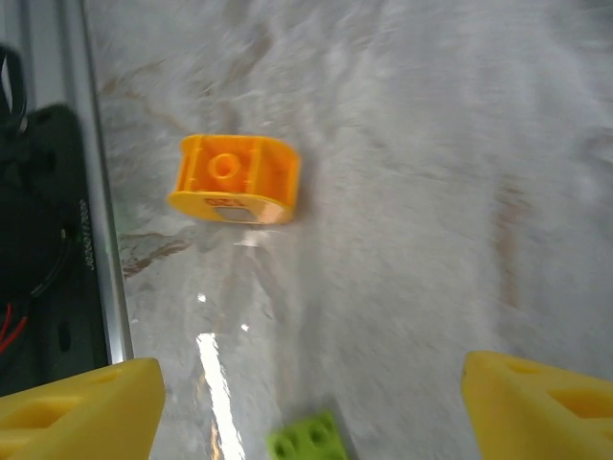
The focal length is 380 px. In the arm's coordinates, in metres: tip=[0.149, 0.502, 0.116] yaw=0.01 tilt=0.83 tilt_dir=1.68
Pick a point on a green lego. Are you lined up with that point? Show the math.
Green lego: at (310, 443)
Spot straight below the gripper: (333, 376)
Offset right in the picture ≈ -0.010 m
Offset up in the picture ≈ -0.027 m
Picture right, in the arm's axes = (cos(yaw), sin(yaw)) = (cos(0.01), sin(0.01)) = (1.000, 0.010)
Picture up, in the arm's axes = (-sin(yaw), cos(yaw)) = (-0.010, 1.000)
Move = offset right × picture right + offset up × picture up = -0.010 × (1.000, 0.010) + (-0.027) × (-0.010, 1.000) = (-0.010, -0.027) m
New position = tip + move = (0.149, 0.502) + (-0.010, -0.027) = (0.139, 0.475) m
Length of the move = √((-0.010)² + (-0.027)²) = 0.029 m
Lined up (within 0.02 m)? 0.029 ≥ 0.02, so no
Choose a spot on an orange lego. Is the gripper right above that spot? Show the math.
Orange lego: at (235, 179)
Spot straight below the gripper: (333, 376)
Offset right in the picture ≈ -0.039 m
Offset up in the picture ≈ 0.085 m
Picture right, in the arm's axes = (cos(yaw), sin(yaw)) = (cos(0.01), sin(0.01)) = (1.000, 0.010)
Picture up, in the arm's axes = (-sin(yaw), cos(yaw)) = (-0.010, 1.000)
Move = offset right × picture right + offset up × picture up = -0.039 × (1.000, 0.010) + 0.085 × (-0.010, 1.000) = (-0.040, 0.085) m
New position = tip + move = (0.149, 0.502) + (-0.040, 0.085) = (0.109, 0.587) m
Length of the move = √((-0.040)² + 0.085²) = 0.094 m
Lined up (within 0.02 m)? 0.094 ≥ 0.02, so no
